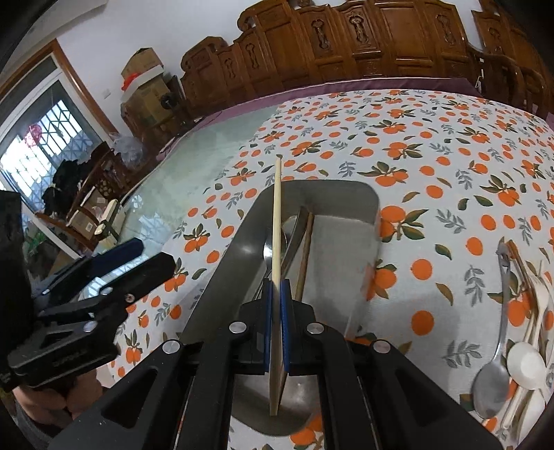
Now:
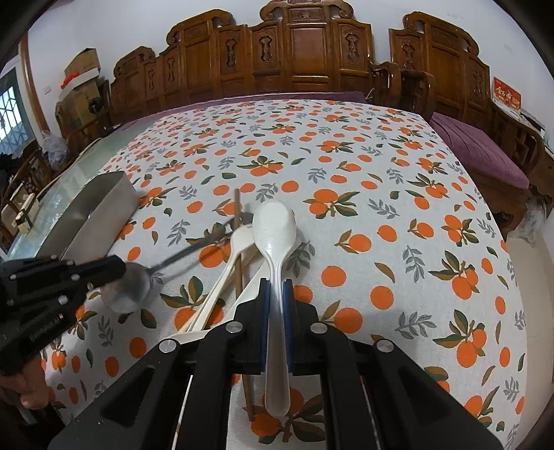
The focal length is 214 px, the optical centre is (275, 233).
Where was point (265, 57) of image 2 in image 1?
[361, 38]
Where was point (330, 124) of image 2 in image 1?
[507, 134]
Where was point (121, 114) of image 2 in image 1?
[200, 107]
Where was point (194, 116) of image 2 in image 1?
[337, 101]
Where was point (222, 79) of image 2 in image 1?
[318, 62]
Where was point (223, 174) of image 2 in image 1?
[475, 197]
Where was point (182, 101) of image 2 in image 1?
[274, 89]
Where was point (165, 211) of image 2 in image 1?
[438, 250]
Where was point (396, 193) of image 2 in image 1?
out of view
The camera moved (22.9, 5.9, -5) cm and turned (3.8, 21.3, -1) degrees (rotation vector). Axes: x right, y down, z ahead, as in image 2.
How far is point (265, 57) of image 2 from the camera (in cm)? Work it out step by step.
In image 1: (361, 38)
Lens distortion: too large to triangulate
Depth by eye ≈ 90.6 cm
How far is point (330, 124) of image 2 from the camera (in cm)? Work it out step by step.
In image 1: (507, 134)
Lens distortion: too large to triangulate
Depth by eye ≈ 37.6 cm
